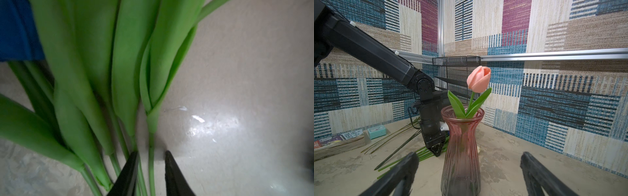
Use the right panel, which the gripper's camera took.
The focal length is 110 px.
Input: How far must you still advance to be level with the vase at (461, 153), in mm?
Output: 102 mm or so.
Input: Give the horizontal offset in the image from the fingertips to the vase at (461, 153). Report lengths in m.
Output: 0.014 m left.
